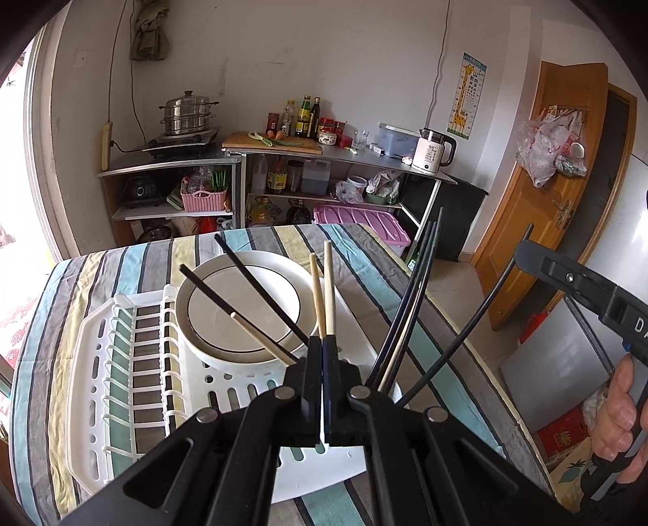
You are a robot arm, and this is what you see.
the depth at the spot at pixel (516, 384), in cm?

I'd estimate 92.5 cm.

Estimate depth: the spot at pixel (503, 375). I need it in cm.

About 103.7 cm.

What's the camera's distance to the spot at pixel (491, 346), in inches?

The camera is 48.6 in from the spot at pixel (491, 346).

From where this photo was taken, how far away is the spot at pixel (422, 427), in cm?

Somewhere near 6.2 cm.

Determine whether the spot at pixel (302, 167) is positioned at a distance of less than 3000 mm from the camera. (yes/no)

Yes.

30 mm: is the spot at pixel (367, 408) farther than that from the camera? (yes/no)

Yes.

